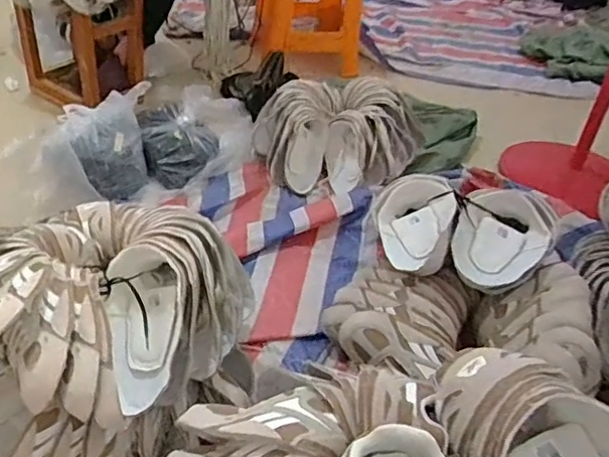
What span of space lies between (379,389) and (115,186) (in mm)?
923

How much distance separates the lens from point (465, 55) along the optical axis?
2.196 metres

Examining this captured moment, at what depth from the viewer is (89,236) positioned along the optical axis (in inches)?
38.92

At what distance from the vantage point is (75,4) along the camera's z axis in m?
1.424

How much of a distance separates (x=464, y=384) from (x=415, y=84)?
5.532 feet

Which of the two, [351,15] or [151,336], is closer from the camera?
[151,336]

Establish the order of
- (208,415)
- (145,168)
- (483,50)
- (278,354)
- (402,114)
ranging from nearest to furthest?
(208,415) < (278,354) < (145,168) < (402,114) < (483,50)

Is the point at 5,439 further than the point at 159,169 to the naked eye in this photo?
No

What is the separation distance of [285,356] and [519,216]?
20.37 inches

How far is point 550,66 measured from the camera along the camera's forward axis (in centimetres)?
208.8

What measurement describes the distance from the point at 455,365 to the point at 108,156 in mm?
1001

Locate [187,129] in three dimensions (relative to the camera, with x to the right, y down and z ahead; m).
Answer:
(-0.307, -0.260, 1.484)

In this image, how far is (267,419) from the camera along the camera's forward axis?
690mm

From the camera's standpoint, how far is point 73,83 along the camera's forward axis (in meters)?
1.737

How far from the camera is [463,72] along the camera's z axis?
7.138ft

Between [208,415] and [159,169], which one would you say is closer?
[208,415]

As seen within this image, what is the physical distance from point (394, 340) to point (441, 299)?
0.148 metres

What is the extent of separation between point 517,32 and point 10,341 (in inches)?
86.40

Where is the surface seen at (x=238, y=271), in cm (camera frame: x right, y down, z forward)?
(-11.3, 7.3, 96.8)

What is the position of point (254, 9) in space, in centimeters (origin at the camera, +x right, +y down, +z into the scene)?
(-18.9, -81.9, 213.0)

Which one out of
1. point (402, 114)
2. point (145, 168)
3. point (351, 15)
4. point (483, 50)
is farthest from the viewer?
point (483, 50)

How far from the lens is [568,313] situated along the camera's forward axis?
0.952 m

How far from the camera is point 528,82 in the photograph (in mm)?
2109
